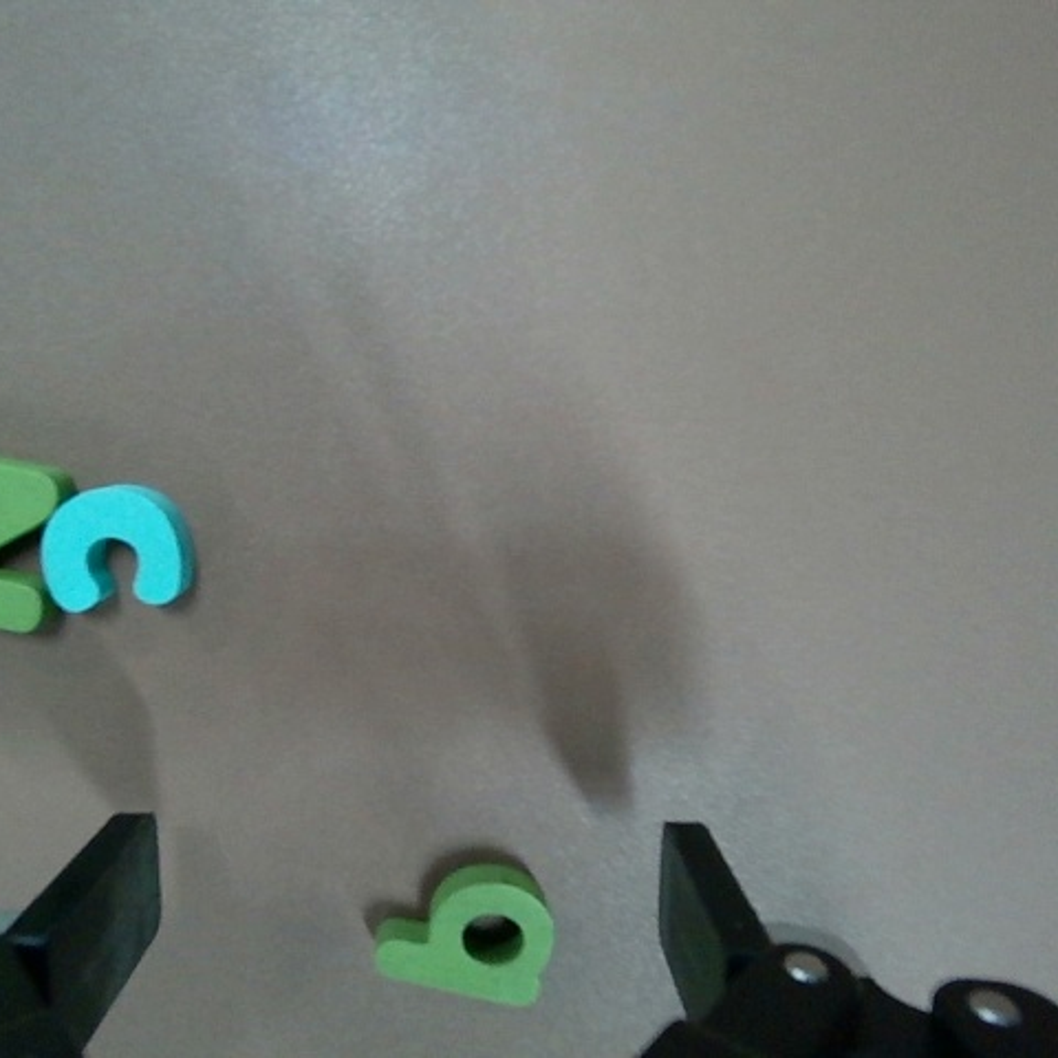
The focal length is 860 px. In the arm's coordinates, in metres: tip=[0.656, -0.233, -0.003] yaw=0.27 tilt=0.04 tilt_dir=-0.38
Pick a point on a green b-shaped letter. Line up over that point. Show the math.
Green b-shaped letter: pixel (470, 937)
Going straight down, the gripper lands at: (412, 853)
Offset right in the image ≈ 0.011 m
Offset up in the image ≈ -0.017 m
Image right, in the arm's axes = (cos(yaw), sin(yaw)) = (cos(0.27), sin(0.27)) = (0.964, 0.267)
Image up, in the arm's axes = (-sin(yaw), cos(yaw)) = (-0.267, 0.964)
Move = offset right × image right + offset up × image up = 0.011 × (0.964, 0.267) + (-0.017) × (-0.267, 0.964) = (0.015, -0.013) m
Goal = tip + move = (0.656, -0.233) + (0.015, -0.013) = (0.671, -0.246) m
Length of the move = √(0.015² + (-0.013)²) = 0.01985 m
Lined up before moving (within 0.02 m)? 0.01985 < 0.02, so yes
